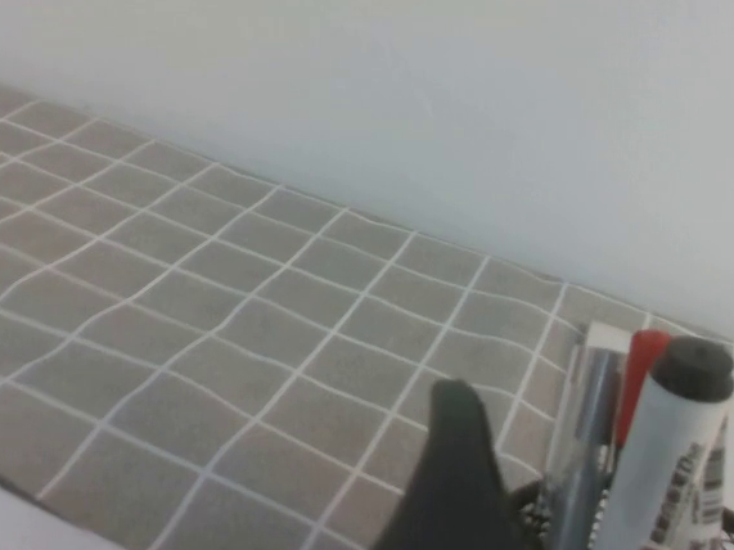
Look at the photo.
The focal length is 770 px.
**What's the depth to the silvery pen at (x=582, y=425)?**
177 mm

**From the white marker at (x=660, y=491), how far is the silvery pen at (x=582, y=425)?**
25 mm

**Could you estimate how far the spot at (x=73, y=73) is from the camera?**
557 mm

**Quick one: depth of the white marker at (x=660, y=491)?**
156 mm

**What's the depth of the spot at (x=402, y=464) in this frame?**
326 mm

